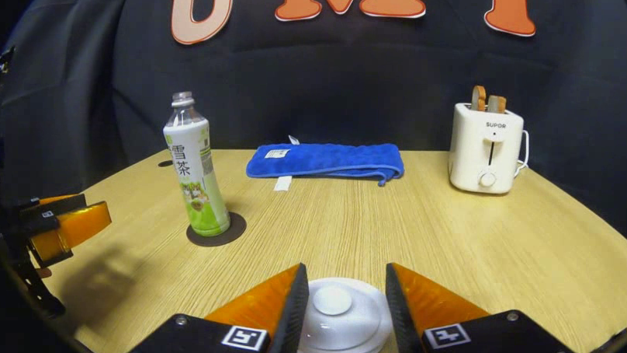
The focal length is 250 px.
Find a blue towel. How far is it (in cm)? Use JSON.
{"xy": [325, 161], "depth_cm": 56.2}
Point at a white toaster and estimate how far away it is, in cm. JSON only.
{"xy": [486, 148], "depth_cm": 40.3}
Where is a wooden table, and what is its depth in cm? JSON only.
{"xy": [512, 261], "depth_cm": 24.1}
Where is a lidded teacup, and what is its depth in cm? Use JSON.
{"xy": [341, 322], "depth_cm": 12.2}
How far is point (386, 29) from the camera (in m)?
0.559
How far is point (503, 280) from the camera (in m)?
0.212
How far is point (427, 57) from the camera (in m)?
0.581
